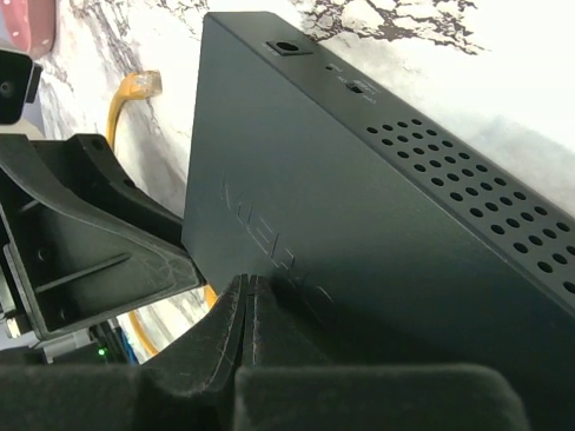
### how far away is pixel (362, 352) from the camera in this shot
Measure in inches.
5

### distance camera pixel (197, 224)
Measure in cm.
18

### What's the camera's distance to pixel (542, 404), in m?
0.08

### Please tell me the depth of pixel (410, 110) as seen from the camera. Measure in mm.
113

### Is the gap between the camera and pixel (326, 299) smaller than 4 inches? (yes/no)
no

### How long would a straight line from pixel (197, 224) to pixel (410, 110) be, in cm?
10

